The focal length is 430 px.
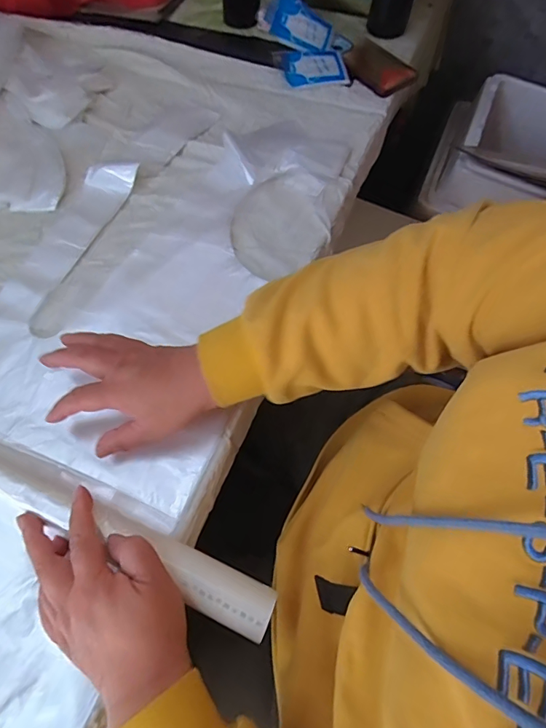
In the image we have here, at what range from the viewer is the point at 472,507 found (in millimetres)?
235

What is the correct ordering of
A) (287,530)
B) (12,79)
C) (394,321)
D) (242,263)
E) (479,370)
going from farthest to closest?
(12,79) > (242,263) > (287,530) > (394,321) > (479,370)

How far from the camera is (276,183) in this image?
541mm

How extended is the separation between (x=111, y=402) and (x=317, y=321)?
0.618 ft

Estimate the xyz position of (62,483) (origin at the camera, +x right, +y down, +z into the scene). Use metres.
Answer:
(-0.189, 0.106, 0.370)

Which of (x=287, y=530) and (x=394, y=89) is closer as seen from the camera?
(x=287, y=530)

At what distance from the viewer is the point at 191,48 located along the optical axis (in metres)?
0.652

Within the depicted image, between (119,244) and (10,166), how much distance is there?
19.3 cm

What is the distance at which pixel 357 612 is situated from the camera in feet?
0.927

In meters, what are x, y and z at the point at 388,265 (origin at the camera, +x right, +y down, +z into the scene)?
(0.082, -0.071, 0.314)

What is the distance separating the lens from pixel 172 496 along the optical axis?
1.277 ft

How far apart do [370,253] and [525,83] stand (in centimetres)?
79.7

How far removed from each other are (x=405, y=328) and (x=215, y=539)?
44.7 centimetres

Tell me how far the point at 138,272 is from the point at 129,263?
18 millimetres

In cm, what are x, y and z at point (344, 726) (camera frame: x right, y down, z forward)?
(4.1, 21.2, 25.4)

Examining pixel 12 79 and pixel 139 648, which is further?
pixel 12 79

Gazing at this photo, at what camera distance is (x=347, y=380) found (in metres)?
0.360

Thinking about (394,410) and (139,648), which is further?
(394,410)

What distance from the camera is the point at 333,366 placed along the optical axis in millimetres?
347

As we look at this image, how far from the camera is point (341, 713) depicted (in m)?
0.259

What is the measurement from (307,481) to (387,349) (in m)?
0.181

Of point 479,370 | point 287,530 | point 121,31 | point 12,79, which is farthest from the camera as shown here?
point 121,31

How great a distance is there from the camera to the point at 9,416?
41.4 centimetres
